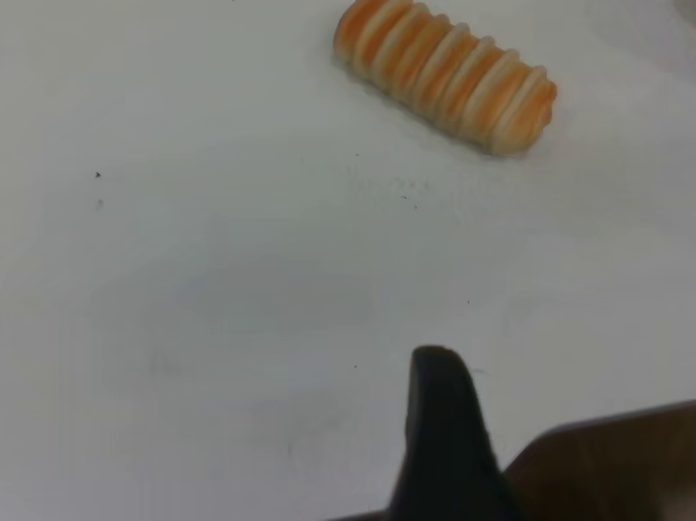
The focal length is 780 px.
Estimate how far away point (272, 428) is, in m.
0.385
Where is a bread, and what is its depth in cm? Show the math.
Pixel: (473, 88)
Edges: (342, 18), (545, 125)
Span in pixels = √((545 − 342)² + (125 − 18)²) = 229 px
Real span ≈ 13.4 cm
Distance = focal length × real span ÷ span in pixels = 780 × 13.4 ÷ 229 = 45.6 cm
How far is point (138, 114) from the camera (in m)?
0.488
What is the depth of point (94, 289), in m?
0.428
